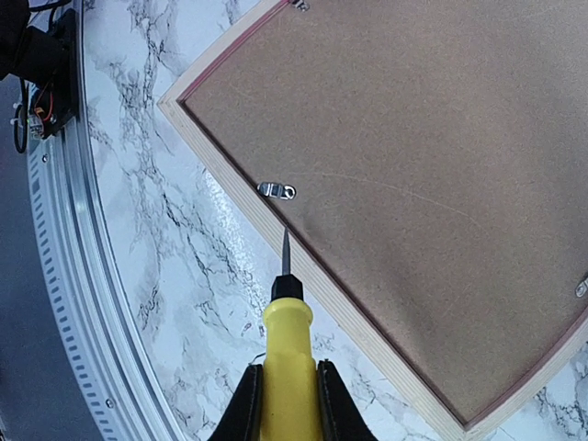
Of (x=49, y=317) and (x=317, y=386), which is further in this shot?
(x=49, y=317)

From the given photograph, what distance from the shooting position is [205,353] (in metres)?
0.216

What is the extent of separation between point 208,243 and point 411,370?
0.159 m

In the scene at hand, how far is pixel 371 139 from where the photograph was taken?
18.3 centimetres

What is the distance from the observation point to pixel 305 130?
0.638 feet

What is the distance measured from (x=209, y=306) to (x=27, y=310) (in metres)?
0.280

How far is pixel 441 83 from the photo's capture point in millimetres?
172

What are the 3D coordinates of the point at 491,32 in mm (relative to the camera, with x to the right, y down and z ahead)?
(142, -129, 162)

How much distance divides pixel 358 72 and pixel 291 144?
0.216ft

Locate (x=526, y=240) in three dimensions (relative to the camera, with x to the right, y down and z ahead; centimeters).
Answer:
(14.5, 1.3, 15.3)

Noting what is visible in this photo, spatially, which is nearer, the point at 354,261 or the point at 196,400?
the point at 354,261

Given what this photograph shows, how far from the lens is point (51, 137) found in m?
0.290

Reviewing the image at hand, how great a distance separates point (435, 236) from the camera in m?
0.169

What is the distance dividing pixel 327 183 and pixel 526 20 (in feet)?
0.653

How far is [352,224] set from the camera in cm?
18.3

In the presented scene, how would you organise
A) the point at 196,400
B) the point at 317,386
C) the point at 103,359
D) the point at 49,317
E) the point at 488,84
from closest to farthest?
the point at 317,386
the point at 488,84
the point at 196,400
the point at 103,359
the point at 49,317

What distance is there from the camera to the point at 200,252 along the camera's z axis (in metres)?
0.222
